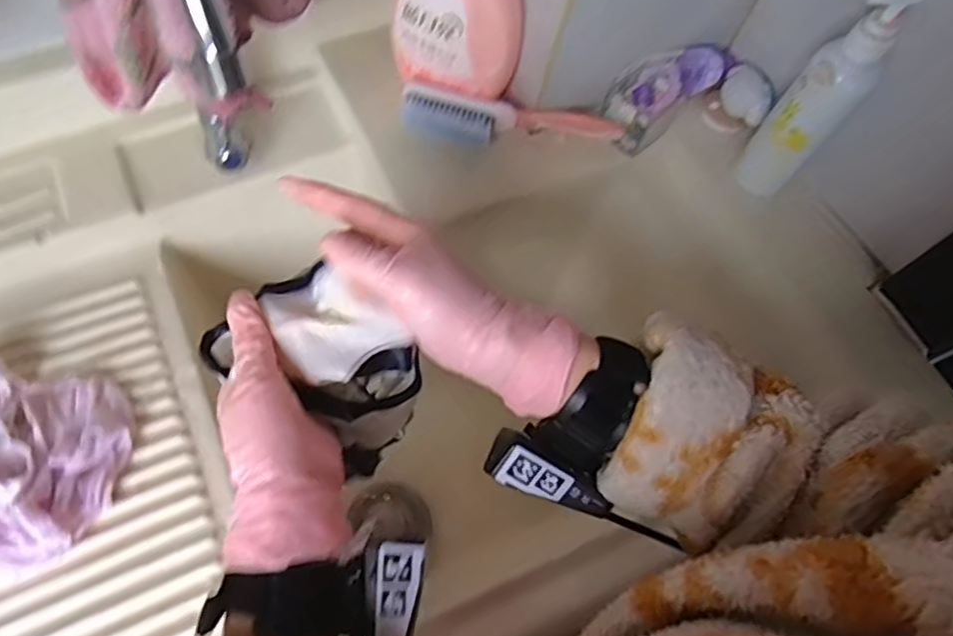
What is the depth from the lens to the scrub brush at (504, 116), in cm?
55.0
